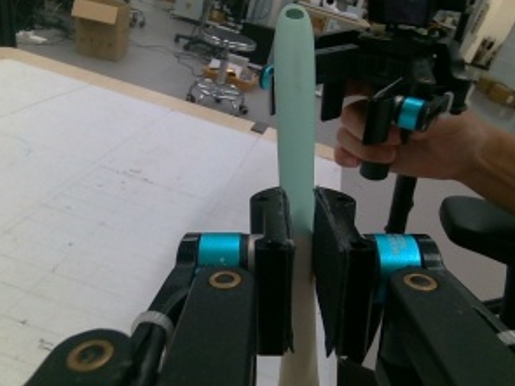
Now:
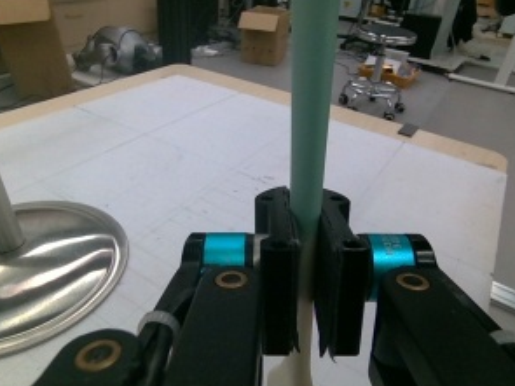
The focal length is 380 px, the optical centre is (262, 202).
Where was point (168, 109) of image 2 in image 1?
[3, 97]
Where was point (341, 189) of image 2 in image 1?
[207, 180]
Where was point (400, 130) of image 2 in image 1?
[253, 127]
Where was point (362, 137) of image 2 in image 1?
[221, 132]
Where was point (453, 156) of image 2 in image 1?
hidden
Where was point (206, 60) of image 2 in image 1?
[34, 47]
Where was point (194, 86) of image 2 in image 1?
[34, 73]
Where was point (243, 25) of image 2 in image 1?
[77, 13]
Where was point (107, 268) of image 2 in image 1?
out of view
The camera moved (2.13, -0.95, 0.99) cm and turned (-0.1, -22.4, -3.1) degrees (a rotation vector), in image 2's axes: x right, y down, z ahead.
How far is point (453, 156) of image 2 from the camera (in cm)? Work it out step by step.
In image 1: hidden, so can't triangulate
Depth by eye: about 46.9 cm
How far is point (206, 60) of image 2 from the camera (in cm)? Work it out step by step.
In image 1: (34, 47)
Lens distortion: small
With the camera's turn undone = (34, 47) rotated by (0.1, 22.4, 3.1) degrees = (212, 60)
Parallax in x = 212 - 206 = 6 px, too small to triangulate
Depth by eye: about 294.8 cm
